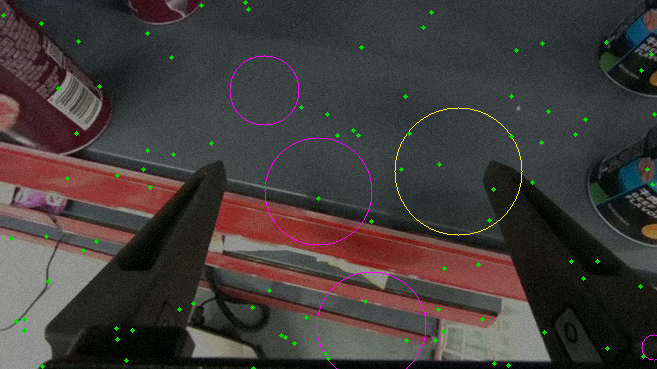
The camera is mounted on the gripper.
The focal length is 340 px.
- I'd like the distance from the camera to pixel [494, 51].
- 27.5 cm.
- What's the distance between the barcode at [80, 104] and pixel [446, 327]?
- 95.3 cm.
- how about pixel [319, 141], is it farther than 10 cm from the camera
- Yes.
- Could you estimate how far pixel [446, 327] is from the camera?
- 91.1 cm.
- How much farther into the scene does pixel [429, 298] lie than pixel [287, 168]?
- 35.5 cm.
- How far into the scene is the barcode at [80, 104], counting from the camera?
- 22.3 cm.
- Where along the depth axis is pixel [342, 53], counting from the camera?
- 27.6 cm.
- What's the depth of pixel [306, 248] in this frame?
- 24.6 cm.
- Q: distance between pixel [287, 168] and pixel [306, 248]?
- 6.1 cm.
